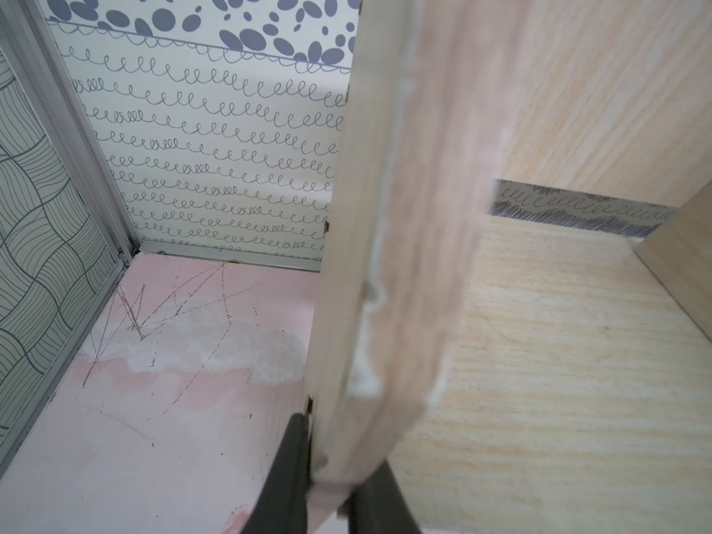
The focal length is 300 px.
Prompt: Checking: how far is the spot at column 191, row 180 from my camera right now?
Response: ~39.1 cm

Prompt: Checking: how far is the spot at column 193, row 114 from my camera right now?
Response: ~33.3 cm

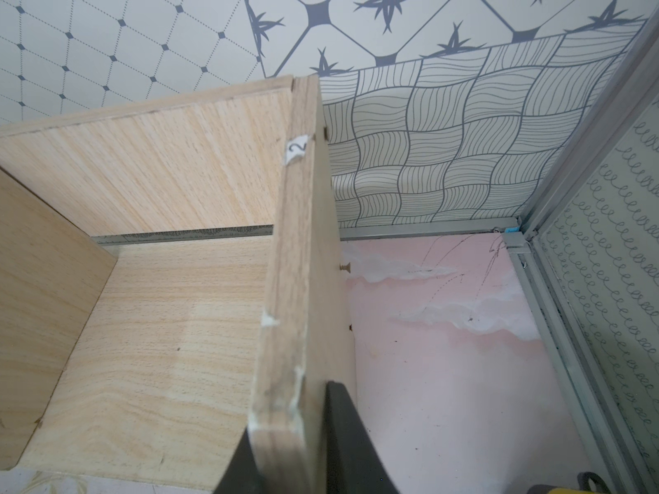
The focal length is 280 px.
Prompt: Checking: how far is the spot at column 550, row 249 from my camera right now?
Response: ~50.4 cm

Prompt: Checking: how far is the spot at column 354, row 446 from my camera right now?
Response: ~6.5 cm

